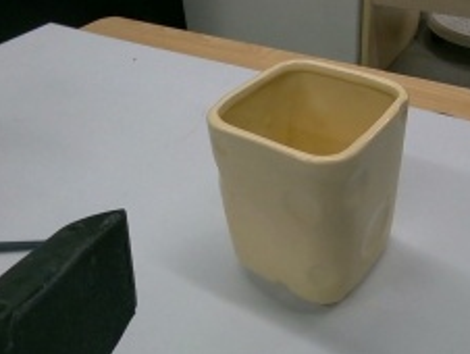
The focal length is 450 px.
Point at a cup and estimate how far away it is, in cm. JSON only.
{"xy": [308, 125], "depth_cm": 27.6}
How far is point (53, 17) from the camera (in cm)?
125.9
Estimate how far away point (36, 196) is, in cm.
34.7
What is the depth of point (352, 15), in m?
1.45
